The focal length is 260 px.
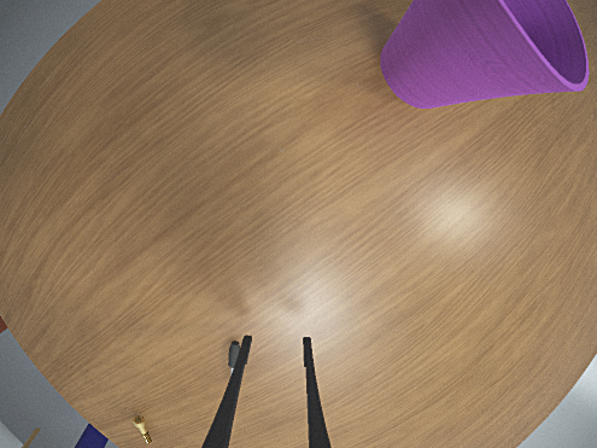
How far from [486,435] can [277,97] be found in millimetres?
542

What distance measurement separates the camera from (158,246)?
15.6 centimetres

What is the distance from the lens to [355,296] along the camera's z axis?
17.7 cm

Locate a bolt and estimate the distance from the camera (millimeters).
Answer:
(140,423), 167 millimeters

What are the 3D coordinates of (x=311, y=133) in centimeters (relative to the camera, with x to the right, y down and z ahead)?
(0.8, -5.6, 15.7)

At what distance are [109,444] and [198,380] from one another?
7.549ft

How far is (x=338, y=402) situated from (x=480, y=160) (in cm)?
23.7

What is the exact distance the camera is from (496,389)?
22.9 centimetres

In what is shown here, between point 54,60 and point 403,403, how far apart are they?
1.452ft

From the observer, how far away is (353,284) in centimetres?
17.6

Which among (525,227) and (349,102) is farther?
(525,227)

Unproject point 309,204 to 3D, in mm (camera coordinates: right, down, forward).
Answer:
(7, -12, 164)

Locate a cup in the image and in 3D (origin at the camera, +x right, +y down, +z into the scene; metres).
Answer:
(480, 36), at (0.067, -0.069, 0.064)

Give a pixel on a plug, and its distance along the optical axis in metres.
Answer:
(233, 354), 0.165 metres

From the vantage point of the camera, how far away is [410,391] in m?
0.203

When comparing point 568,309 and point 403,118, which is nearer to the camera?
point 403,118

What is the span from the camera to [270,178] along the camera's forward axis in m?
0.159

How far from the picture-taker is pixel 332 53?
15.0 cm

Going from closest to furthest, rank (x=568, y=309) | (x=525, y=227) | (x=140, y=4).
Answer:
1. (x=140, y=4)
2. (x=525, y=227)
3. (x=568, y=309)

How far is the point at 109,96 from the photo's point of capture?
0.136 meters
